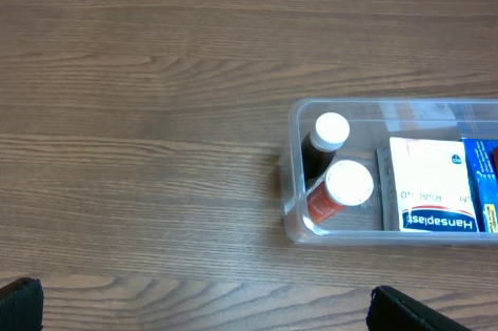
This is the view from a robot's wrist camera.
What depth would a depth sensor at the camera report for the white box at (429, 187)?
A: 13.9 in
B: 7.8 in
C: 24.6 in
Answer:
A
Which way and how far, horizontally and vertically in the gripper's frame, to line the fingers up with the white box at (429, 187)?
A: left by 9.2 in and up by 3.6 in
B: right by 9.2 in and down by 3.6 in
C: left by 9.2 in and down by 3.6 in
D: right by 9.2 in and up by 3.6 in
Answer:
B
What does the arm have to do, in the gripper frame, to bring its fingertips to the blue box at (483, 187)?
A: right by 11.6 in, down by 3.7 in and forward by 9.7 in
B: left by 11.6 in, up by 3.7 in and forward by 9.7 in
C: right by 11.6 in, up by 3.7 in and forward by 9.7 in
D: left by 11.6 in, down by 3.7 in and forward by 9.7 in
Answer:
A
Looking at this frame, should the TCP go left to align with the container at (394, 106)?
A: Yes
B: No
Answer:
B
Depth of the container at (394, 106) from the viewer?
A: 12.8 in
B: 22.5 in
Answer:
A
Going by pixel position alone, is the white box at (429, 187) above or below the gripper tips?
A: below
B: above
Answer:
B
